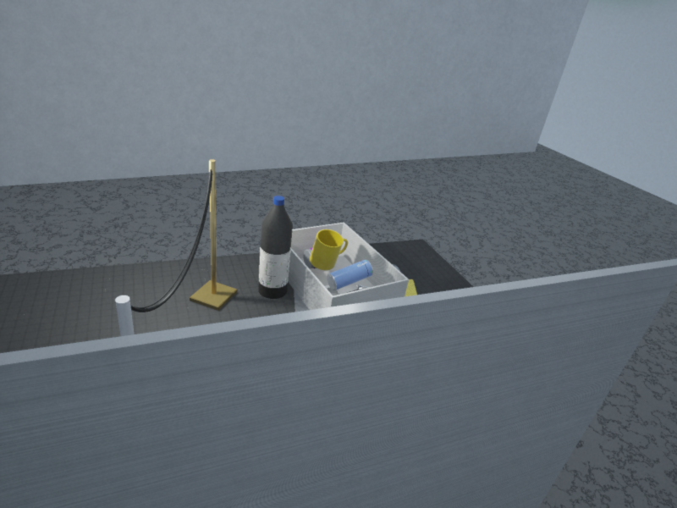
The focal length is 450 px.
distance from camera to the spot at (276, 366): 0.6 meters.
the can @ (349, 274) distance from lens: 1.3 meters.
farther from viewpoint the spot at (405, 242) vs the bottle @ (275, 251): The spot at (405, 242).
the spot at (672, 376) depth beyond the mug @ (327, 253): 0.9 meters.
